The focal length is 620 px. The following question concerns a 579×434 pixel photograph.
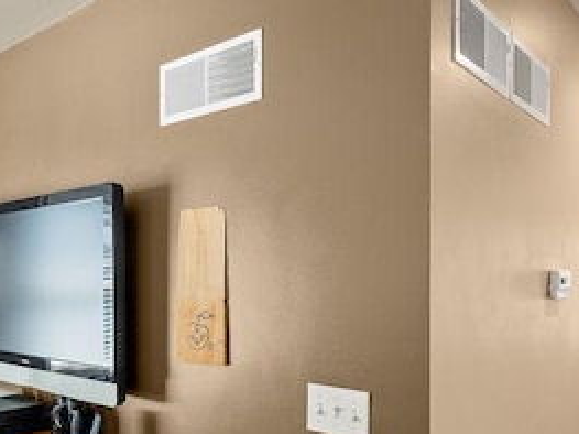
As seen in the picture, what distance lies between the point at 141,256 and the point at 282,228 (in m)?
0.58

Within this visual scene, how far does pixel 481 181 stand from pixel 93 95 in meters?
1.32

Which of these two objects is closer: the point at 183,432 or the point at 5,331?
the point at 183,432

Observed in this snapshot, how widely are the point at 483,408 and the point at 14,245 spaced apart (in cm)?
168

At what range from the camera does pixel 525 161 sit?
6.63ft

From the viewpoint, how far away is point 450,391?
1.47 m

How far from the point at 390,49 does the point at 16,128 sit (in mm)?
1684

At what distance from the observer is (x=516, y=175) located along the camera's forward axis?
1.94m

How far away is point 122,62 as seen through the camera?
6.96 ft

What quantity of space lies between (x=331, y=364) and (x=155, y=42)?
3.84ft

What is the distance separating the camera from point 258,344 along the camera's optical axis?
1664mm

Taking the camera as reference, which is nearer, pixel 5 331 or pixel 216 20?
pixel 216 20

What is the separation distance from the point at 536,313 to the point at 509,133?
0.57 metres

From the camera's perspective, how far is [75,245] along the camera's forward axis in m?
1.98

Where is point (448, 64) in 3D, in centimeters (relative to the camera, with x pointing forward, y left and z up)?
(155, -34, 34)

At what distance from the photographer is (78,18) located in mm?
2305

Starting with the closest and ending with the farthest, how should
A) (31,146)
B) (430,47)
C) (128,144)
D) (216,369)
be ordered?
(430,47)
(216,369)
(128,144)
(31,146)

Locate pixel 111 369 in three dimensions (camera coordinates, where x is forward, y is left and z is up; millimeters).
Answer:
(1826, 553, -469)

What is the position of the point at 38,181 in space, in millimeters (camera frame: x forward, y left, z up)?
(2380, 999, 139)

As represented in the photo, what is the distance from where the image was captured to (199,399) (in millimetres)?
1775

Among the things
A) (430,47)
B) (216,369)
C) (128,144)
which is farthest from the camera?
(128,144)

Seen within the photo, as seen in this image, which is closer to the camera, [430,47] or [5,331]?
[430,47]

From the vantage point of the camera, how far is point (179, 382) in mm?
1830
